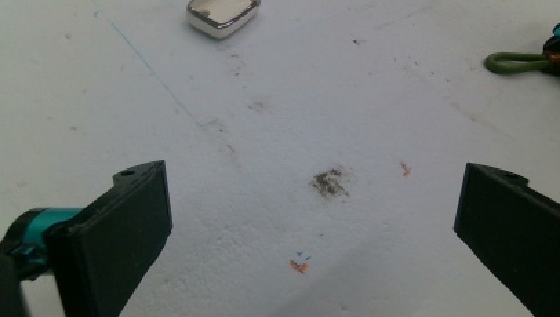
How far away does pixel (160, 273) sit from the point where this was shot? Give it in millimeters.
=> about 142 mm
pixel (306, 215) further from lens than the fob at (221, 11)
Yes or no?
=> no
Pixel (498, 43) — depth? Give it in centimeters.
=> about 31.8 cm
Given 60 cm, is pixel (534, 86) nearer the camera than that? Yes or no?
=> yes
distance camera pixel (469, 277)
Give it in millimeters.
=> about 164 mm
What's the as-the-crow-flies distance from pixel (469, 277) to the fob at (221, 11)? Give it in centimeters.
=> about 25.9 cm
